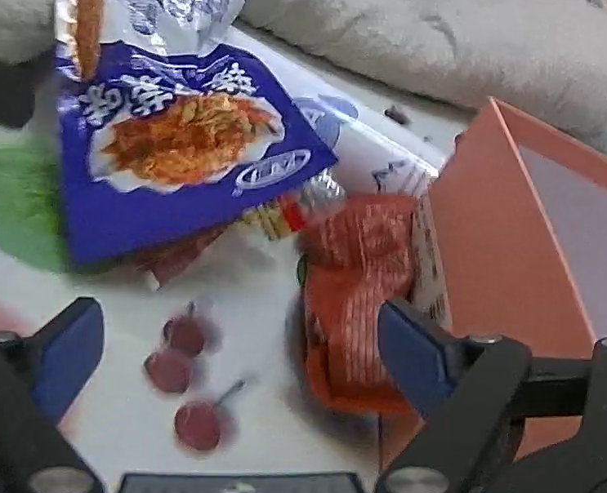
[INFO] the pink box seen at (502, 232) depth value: 22.1 cm
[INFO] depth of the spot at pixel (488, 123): 26.2 cm
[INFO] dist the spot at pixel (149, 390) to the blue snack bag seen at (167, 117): 12.3 cm
